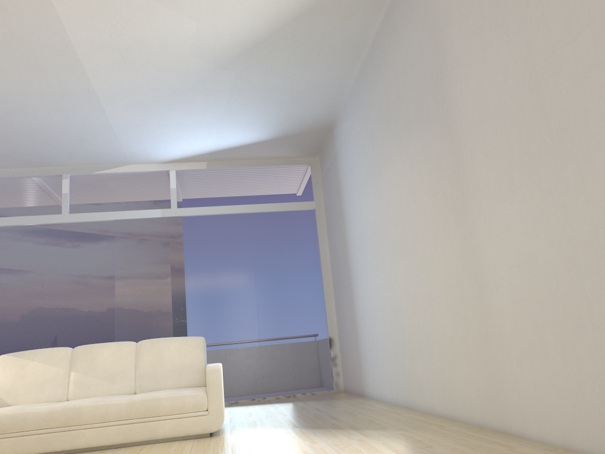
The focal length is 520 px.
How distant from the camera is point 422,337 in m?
4.40

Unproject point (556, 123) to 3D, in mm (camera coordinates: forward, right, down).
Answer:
(2529, 1225, -498)

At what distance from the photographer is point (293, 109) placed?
21.8 ft

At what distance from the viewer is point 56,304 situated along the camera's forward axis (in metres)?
12.1

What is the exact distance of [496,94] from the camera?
9.97 feet

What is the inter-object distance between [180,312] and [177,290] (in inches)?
12.5

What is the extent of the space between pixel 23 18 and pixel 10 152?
3.12 m

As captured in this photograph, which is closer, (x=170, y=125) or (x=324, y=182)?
(x=170, y=125)

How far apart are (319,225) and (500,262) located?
16.6ft

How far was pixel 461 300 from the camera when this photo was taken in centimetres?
365

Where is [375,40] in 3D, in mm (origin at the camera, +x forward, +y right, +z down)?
(5170, 720, -1840)

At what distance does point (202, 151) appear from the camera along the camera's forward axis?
766 centimetres

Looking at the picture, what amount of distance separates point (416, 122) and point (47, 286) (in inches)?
415

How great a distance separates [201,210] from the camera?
787 cm

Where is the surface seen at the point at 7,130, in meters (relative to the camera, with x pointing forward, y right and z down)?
(6.43, -3.62, -1.19)

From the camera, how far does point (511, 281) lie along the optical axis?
3.00 meters

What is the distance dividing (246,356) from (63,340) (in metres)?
6.55

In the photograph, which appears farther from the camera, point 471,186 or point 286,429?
point 286,429

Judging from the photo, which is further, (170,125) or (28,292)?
(28,292)

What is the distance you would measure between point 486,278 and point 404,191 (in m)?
1.51

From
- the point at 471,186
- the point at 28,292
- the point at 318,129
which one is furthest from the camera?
the point at 28,292

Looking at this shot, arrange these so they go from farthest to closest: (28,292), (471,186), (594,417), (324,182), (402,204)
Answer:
(28,292) > (324,182) > (402,204) > (471,186) > (594,417)

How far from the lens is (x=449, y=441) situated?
3.06m
